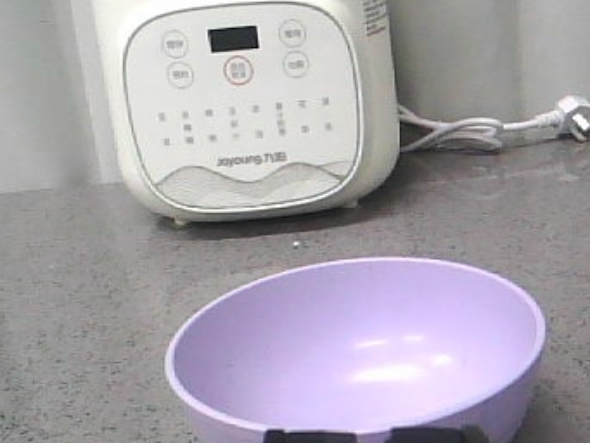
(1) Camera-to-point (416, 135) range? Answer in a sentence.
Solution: I'd estimate 74.3 centimeters.
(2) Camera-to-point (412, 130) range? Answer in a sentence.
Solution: I'd estimate 74.2 centimeters.
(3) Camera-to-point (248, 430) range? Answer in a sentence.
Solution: I'd estimate 25.0 centimeters.
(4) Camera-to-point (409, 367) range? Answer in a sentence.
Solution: I'd estimate 34.1 centimeters.
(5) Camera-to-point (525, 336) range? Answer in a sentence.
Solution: I'd estimate 29.6 centimeters.
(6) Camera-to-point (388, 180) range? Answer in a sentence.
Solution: I'd estimate 66.9 centimeters.
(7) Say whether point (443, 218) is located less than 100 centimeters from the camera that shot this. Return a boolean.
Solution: true
